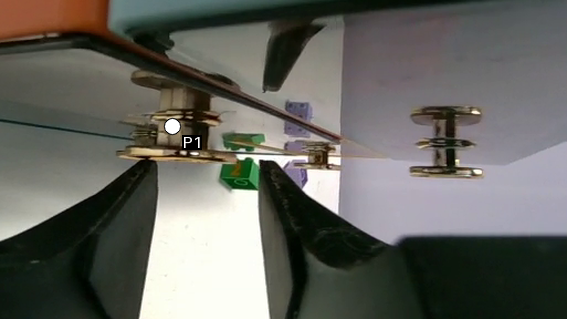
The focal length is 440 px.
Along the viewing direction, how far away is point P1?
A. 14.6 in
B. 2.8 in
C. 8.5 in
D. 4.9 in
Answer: D. 4.9 in
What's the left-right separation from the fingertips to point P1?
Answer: Left: 0.3 in.
